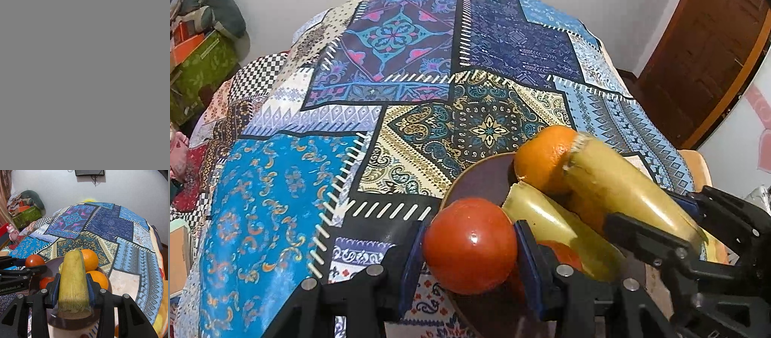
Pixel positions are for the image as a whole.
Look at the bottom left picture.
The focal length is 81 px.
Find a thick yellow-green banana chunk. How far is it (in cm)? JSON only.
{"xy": [74, 283], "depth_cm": 8.9}
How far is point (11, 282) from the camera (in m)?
0.074
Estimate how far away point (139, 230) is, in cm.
26.3
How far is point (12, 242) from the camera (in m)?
0.756
